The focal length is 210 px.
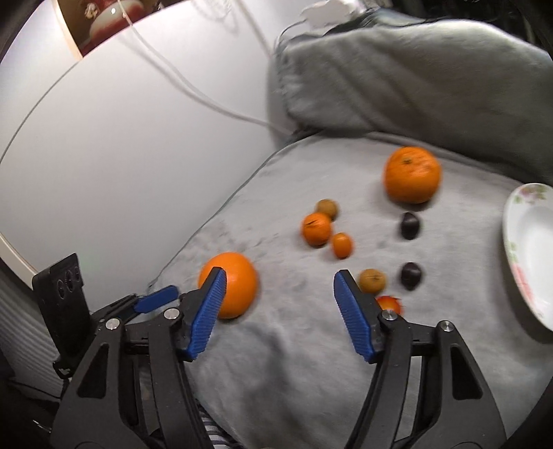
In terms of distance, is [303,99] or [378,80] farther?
[303,99]

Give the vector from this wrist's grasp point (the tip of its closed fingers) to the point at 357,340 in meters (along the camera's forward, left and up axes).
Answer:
(-0.058, -0.031, -0.013)

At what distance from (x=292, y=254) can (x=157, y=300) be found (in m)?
0.171

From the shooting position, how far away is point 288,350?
17.2 centimetres

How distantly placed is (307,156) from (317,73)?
0.159 metres

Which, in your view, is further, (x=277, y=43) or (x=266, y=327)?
(x=277, y=43)

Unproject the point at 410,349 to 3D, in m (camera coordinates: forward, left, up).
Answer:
(0.051, -0.044, -0.044)

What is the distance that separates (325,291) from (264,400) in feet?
0.412

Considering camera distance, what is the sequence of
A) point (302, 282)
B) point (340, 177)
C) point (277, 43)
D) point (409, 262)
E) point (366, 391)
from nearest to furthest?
point (366, 391)
point (409, 262)
point (302, 282)
point (340, 177)
point (277, 43)

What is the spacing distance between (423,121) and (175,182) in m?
0.406

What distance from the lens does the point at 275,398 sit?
5.53 inches

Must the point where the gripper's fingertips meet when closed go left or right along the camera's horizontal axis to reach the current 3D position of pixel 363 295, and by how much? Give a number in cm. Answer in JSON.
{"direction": "right", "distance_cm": 3.7}

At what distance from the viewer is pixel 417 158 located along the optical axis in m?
0.191

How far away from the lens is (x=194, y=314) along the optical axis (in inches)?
3.00

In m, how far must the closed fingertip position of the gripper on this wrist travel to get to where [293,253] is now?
0.122

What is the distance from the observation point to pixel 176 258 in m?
0.341

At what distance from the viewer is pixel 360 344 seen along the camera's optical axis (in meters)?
0.068

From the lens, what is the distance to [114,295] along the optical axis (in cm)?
29.8

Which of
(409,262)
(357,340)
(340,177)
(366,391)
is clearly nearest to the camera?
(357,340)

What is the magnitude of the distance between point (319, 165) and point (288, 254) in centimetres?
17.0

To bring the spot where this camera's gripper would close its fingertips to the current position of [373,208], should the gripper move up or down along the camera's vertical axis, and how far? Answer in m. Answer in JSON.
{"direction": "up", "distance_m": 0.049}

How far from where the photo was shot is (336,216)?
25.8cm

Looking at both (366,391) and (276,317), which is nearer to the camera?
(366,391)

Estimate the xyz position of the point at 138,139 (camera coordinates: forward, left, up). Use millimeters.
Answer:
(265, 219, 124)

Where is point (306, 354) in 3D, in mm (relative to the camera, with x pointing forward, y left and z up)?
(163, -25, -123)

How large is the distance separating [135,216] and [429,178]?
16.46 inches

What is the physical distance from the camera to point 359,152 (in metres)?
0.324
